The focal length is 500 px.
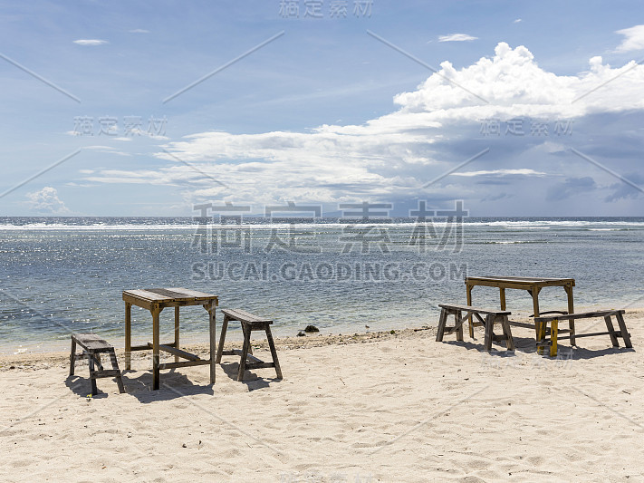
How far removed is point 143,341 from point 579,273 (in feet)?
70.6

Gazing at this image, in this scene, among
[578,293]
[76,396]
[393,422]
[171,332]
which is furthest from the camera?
[578,293]

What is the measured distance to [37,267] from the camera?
29.3 metres

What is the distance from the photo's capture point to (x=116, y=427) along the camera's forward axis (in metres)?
5.57

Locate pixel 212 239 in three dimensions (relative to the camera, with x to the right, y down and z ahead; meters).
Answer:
(-14.97, -0.22, 69.00)

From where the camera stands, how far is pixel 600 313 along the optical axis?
348 inches

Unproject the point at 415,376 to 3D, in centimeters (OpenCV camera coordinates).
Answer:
(138, 199, 741)

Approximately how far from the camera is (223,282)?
2238cm

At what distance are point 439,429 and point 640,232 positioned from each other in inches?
3325

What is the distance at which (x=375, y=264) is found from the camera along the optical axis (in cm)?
3169

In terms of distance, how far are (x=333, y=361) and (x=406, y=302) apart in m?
8.77

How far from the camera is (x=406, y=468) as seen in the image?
4497mm

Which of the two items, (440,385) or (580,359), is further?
(580,359)

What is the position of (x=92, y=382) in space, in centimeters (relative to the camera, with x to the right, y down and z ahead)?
(-305, 188, 673)

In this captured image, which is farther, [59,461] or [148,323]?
[148,323]

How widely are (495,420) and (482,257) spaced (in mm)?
32716

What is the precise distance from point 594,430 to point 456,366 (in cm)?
283

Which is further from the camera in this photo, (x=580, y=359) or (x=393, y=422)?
(x=580, y=359)

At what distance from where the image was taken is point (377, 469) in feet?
14.7

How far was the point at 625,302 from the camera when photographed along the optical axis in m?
16.4

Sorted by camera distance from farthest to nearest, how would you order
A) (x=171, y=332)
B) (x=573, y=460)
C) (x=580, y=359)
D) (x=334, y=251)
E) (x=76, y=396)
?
(x=334, y=251)
(x=171, y=332)
(x=580, y=359)
(x=76, y=396)
(x=573, y=460)

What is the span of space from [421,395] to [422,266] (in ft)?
80.1

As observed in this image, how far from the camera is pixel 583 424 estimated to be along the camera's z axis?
17.6 ft
